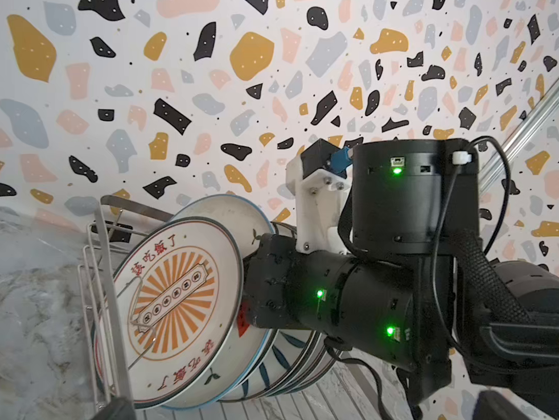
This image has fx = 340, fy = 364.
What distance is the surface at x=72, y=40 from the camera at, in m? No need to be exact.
0.42 m

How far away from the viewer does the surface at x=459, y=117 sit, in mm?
715 mm

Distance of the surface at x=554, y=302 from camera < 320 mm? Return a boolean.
true

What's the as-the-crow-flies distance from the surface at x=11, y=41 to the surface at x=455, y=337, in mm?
503 mm

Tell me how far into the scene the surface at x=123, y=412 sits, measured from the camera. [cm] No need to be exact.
9 cm

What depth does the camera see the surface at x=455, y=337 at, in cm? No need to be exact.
19 cm

